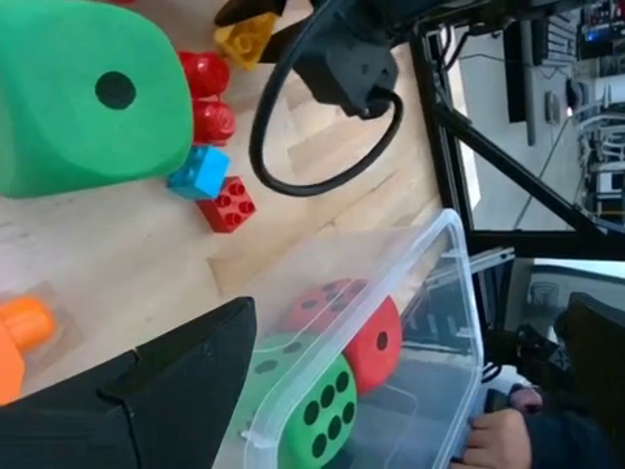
The green die @ (x=72, y=102) lies roughly 165mm from the fingertips.
In the photo, the single-stud blue block is found to the left of the gripper.
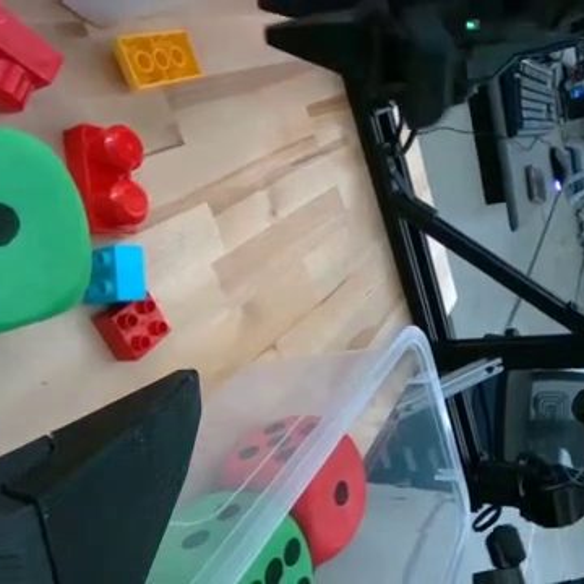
The single-stud blue block lies roughly 230mm from the fingertips.
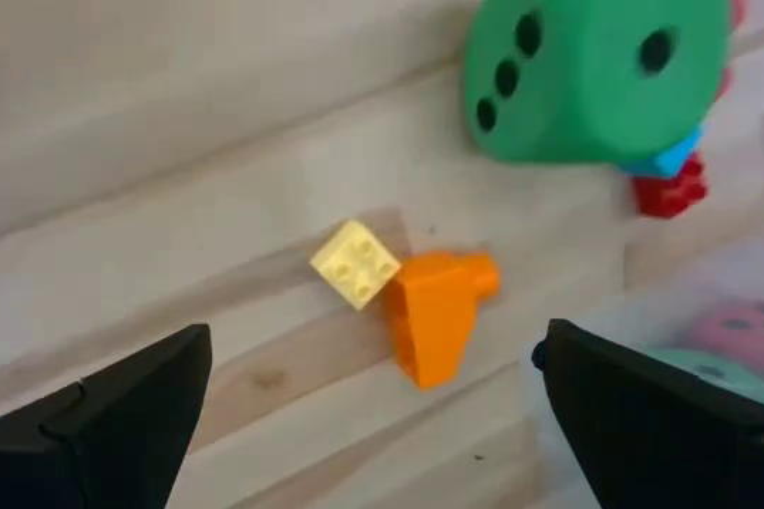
The small pale yellow square block @ (x=354, y=263) lies roughly 117mm from the fingertips.
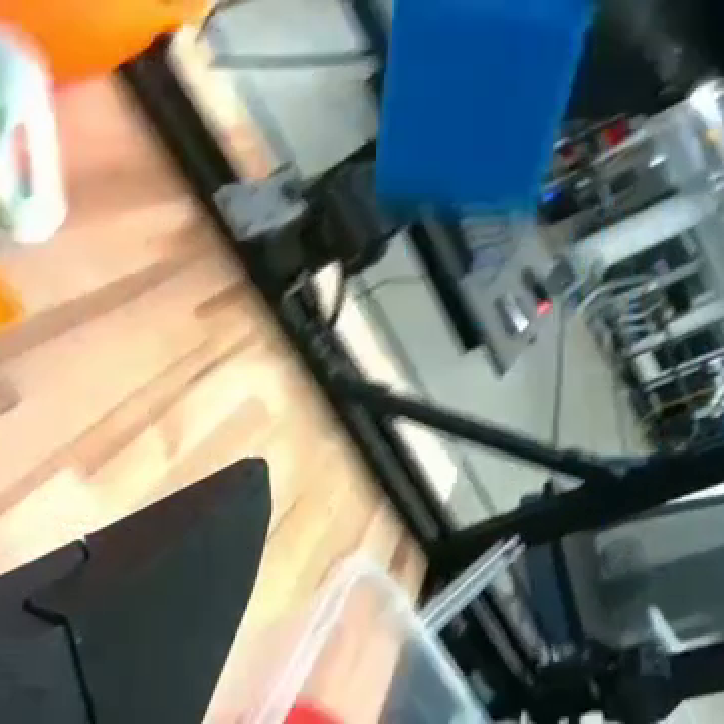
The single-stud blue block @ (x=483, y=53) lies roughly 72mm from the fingertips.
